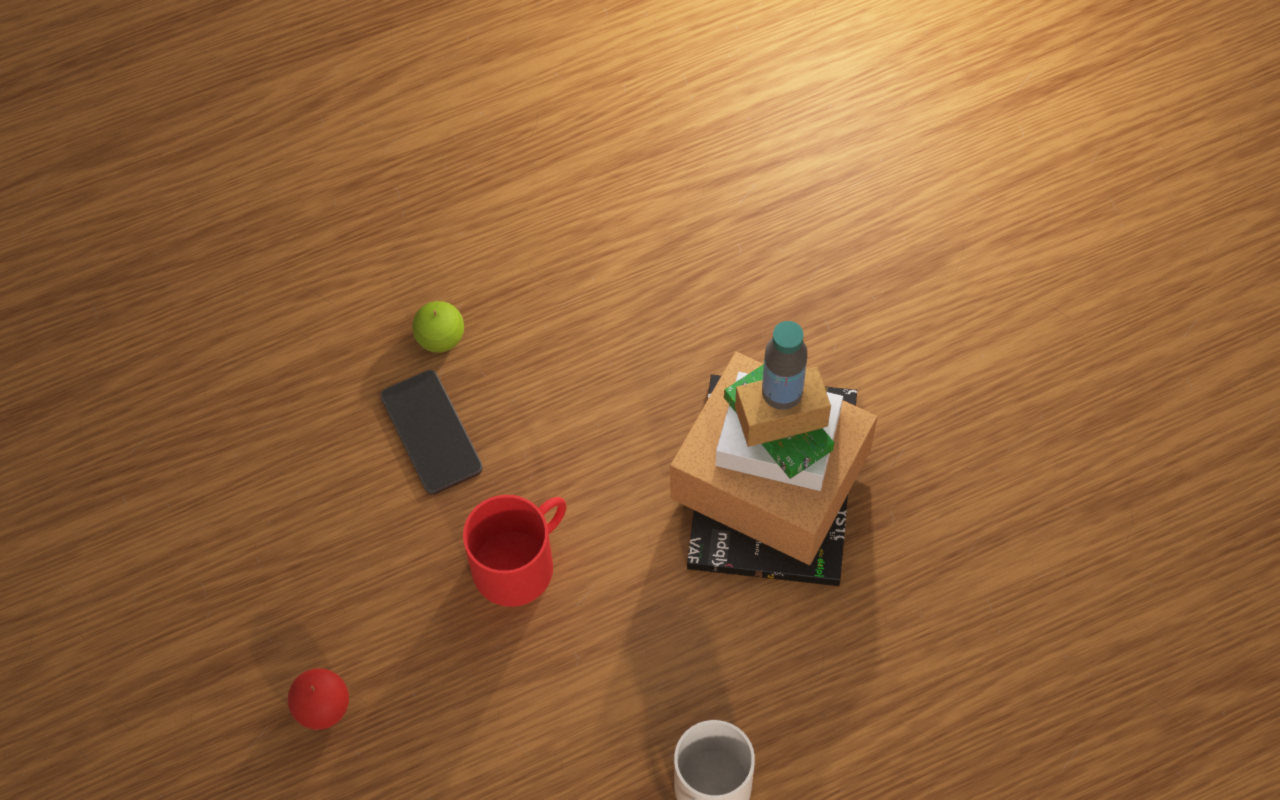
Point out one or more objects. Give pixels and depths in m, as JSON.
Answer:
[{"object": "mug", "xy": [511, 548], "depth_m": 2.245}, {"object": "phone", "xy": [431, 432], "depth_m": 2.306}]

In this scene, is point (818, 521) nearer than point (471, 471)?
Yes

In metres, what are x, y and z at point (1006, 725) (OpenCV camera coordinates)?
(0.392, 0.348, 2.149)

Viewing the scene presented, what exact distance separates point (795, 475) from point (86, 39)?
1.12 metres

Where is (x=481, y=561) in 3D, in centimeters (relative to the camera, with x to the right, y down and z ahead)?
(-17.7, 18.0, 223.9)

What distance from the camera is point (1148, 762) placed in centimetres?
212.9

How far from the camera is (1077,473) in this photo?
7.475ft

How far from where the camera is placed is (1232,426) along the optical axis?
2.30 m

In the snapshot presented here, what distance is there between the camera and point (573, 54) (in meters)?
2.55

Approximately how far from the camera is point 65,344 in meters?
2.37

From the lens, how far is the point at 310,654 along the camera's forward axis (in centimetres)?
219.8

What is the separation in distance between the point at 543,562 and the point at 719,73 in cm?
72.1

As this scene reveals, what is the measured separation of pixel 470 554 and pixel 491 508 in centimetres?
6.8

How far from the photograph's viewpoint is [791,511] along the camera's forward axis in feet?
7.03

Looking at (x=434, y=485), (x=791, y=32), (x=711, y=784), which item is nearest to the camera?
(x=711, y=784)

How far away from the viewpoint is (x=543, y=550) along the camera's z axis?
214.0 cm

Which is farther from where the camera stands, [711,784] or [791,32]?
[791,32]

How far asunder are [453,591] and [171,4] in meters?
0.90
